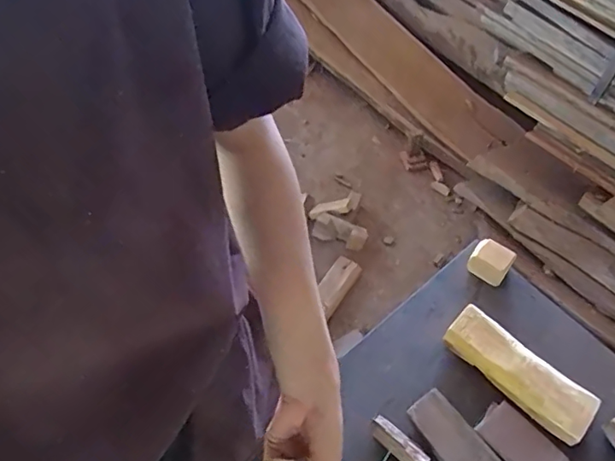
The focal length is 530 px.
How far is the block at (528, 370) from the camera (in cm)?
59.7
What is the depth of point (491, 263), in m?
0.669
